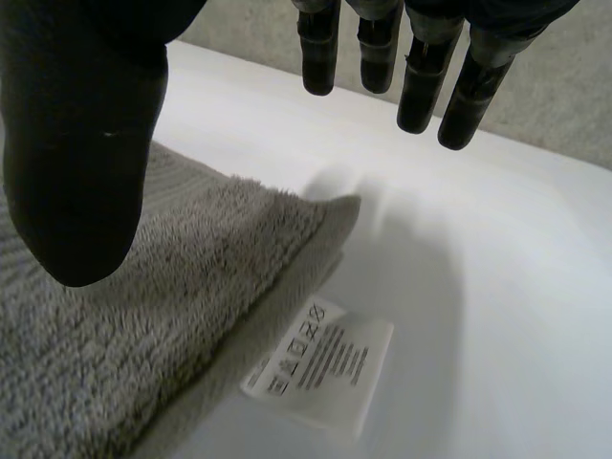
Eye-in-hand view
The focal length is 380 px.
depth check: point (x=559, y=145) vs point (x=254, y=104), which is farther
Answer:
point (x=559, y=145)
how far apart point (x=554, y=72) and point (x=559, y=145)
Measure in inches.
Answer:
3.7
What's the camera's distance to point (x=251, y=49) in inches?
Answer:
22.1
